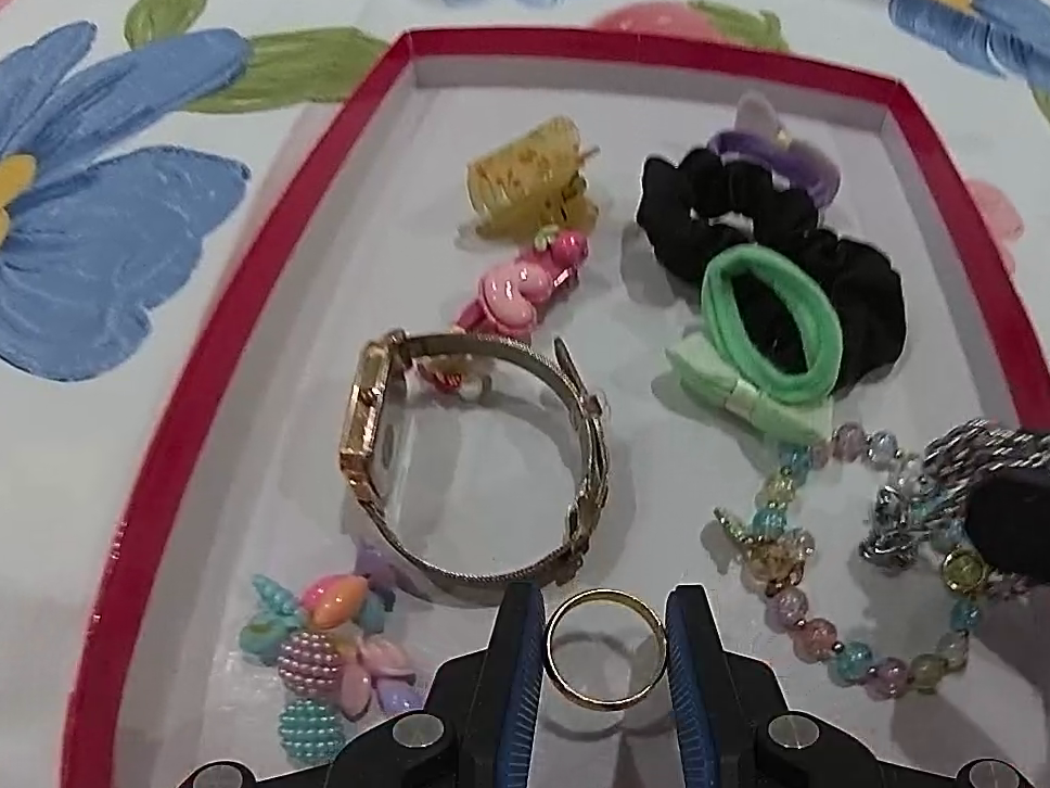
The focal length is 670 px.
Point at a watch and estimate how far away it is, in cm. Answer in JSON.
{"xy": [376, 394], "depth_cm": 13.5}
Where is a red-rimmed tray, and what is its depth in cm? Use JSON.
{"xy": [376, 199], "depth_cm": 20.1}
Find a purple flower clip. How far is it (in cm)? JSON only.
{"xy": [756, 139], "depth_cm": 21.3}
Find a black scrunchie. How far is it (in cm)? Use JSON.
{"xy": [684, 203], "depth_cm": 17.8}
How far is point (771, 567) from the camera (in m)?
0.14
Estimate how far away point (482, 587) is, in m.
0.14
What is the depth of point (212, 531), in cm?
13.1
